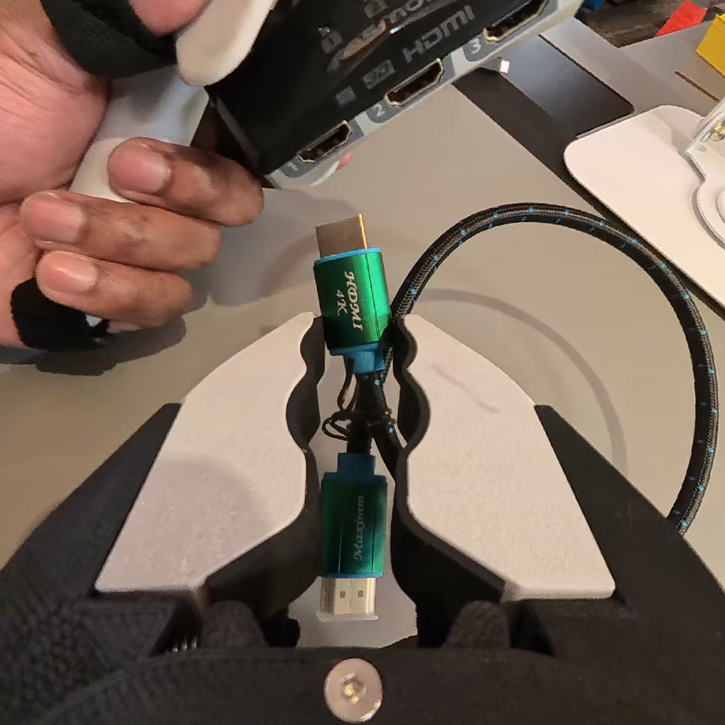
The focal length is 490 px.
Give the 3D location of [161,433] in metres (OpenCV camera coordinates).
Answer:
(-0.036, 0.012, 0.088)

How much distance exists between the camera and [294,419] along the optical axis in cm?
9.5

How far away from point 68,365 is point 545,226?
0.24 metres

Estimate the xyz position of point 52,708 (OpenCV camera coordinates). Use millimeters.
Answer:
(-33, 36, 53)

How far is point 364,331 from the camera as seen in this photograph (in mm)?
128

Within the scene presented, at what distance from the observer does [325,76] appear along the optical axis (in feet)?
0.39

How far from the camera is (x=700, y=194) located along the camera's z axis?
306 millimetres

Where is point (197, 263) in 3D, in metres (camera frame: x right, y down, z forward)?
(-0.056, -0.034, 0.164)

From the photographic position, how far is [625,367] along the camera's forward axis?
0.765 ft

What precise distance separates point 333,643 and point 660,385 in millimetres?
185

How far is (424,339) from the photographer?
0.11 meters

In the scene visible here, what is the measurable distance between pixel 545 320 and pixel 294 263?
125 millimetres

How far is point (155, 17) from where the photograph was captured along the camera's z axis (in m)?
0.12

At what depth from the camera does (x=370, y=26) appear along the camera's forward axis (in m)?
0.12

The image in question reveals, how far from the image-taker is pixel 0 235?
144 millimetres

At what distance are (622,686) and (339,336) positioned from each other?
9.3cm
